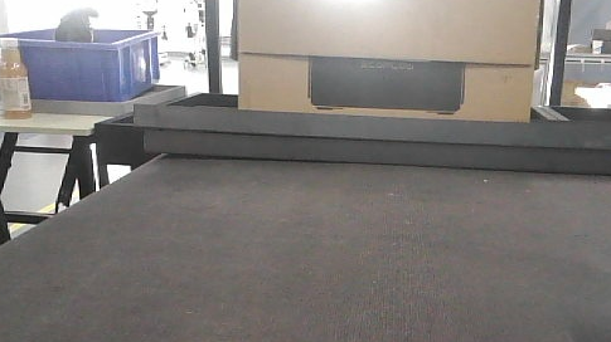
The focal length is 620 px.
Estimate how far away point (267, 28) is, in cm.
100.2
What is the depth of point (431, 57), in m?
1.00
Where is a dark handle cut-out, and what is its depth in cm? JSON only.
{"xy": [388, 86], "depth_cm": 102.5}
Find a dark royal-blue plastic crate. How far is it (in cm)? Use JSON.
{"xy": [79, 62], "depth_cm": 162.1}
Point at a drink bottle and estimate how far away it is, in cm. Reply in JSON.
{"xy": [14, 79], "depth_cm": 151.9}
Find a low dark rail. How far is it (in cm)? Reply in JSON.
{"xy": [464, 136], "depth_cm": 101.2}
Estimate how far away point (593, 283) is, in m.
0.60
